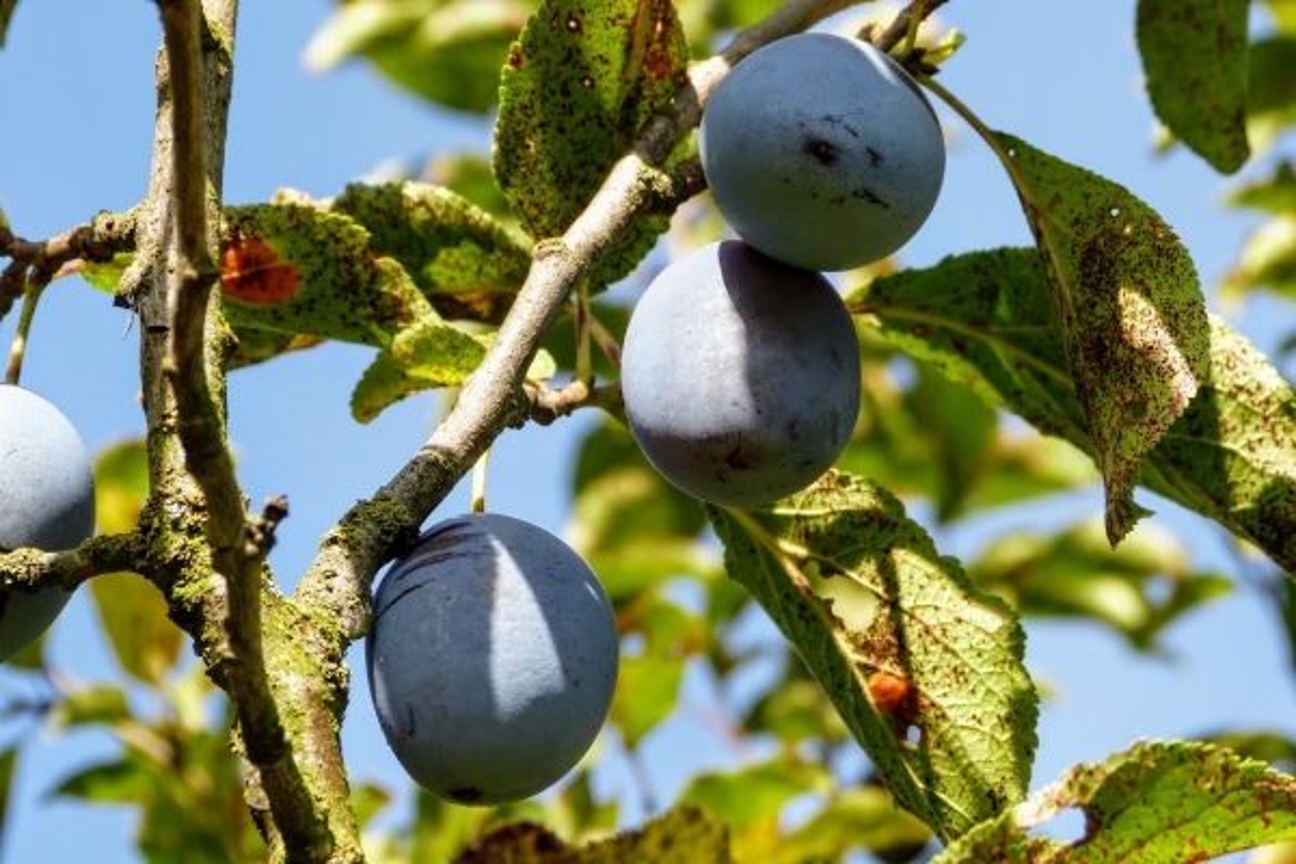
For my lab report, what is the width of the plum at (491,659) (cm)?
~3.0 cm.

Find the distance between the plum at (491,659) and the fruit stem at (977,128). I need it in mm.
~109 mm.

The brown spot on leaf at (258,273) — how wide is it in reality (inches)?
~0.3 in.

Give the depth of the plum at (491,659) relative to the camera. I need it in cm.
~29.9 cm.

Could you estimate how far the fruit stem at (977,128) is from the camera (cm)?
~35.3 cm.

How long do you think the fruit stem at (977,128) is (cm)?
~2.2 cm.

